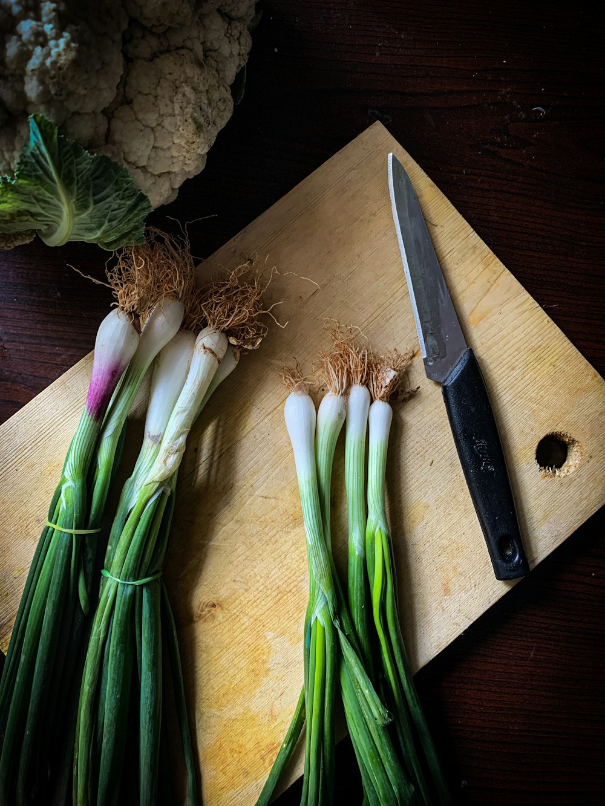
How much distance lies between the spring onion at pixel column 138, row 569 and the green rubber band at pixel column 132, row 581, point to point?
Approximately 0.6 cm
Tell me the distance from the viewpoint to the knife at pixel column 459, row 383.
Approximately 39.8 cm
Compute the depth of the green rubber band at pixel column 132, row 581 in camera coordinates.
Approximately 36.1 cm
